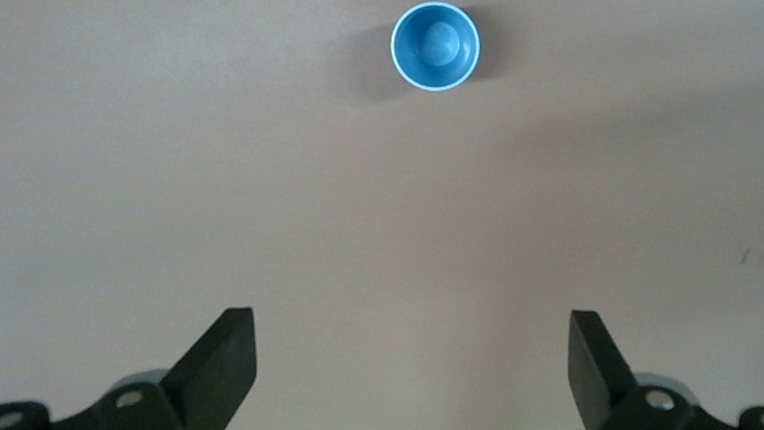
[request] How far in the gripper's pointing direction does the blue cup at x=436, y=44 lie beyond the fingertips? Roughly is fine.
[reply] Something like 41 cm.
